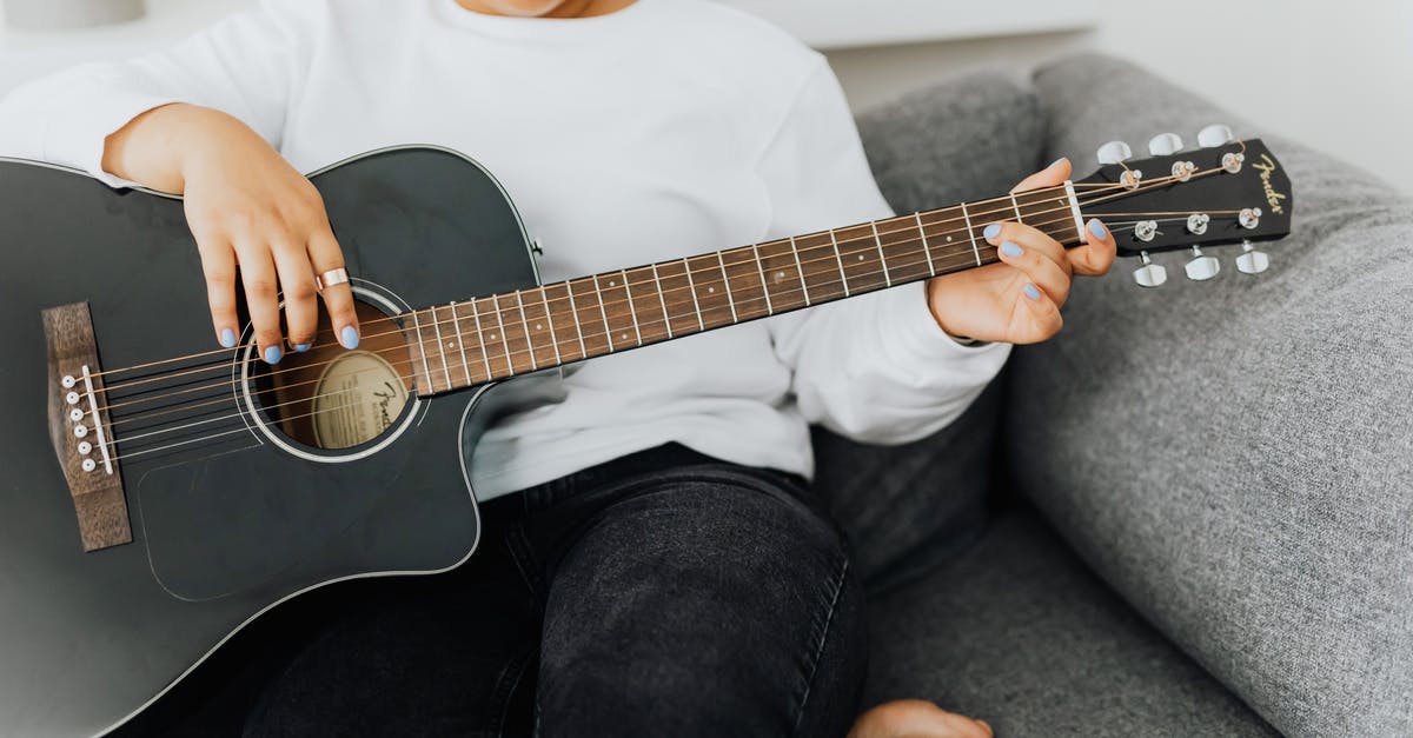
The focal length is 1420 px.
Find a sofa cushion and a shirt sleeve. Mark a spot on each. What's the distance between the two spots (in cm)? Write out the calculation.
Sofa cushion: at (960, 454), depth: about 117.3 cm
Shirt sleeve: at (861, 332), depth: about 98.9 cm
Gap in the image plane: about 14.0 cm
Depth gap = 117.3 - 98.9 = 18.4 cm
Straight-line distance = sqrt(gap in the image plane^2 + depth gap^2) = sqrt(14.0^2 + 18.4^2) = 23.1 cm
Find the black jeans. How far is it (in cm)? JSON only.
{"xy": [578, 619], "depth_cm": 85.2}
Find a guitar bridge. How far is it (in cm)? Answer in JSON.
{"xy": [85, 427], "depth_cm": 85.9}
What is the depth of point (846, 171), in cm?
102.3
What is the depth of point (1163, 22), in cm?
141.9
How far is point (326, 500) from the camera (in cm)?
87.3
